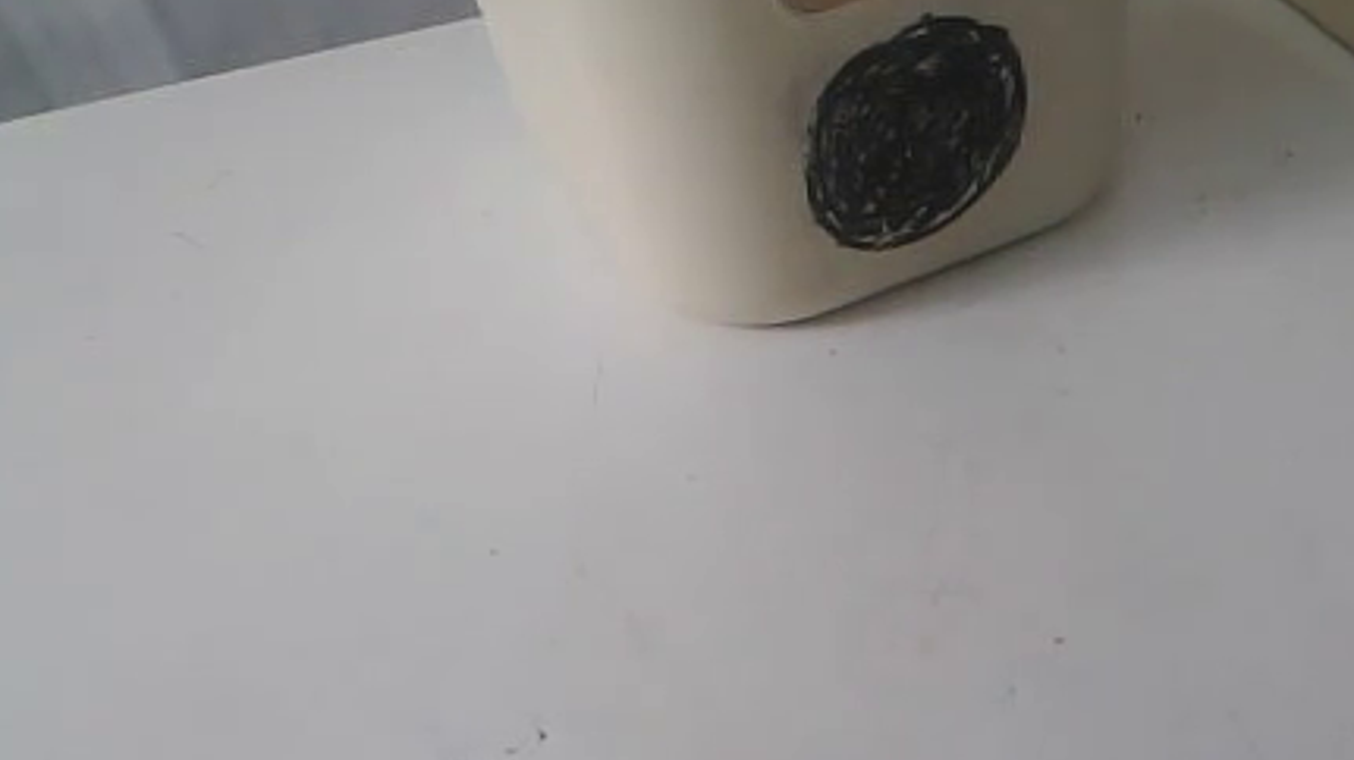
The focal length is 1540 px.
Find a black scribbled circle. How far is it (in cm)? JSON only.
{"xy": [915, 127], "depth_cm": 43.0}
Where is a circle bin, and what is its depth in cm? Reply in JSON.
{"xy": [790, 133], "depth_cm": 41.6}
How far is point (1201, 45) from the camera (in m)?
0.566
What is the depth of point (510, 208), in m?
0.560
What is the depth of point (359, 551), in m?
0.418
